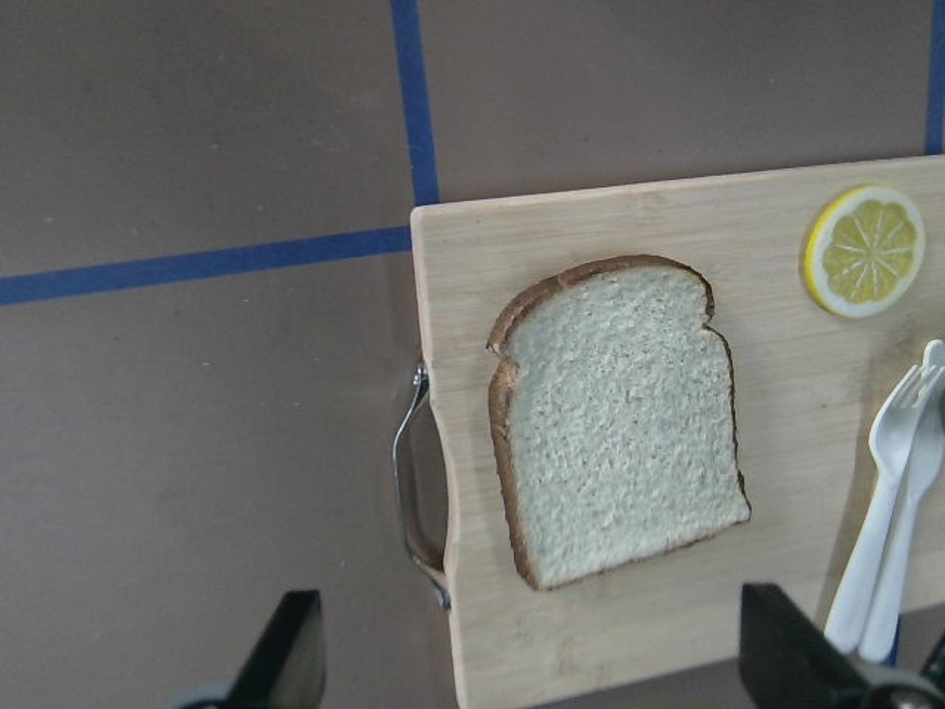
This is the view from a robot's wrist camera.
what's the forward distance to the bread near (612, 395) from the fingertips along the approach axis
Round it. Roughly 5in.
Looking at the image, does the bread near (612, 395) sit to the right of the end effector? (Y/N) Y
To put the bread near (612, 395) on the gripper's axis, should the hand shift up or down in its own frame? Up.
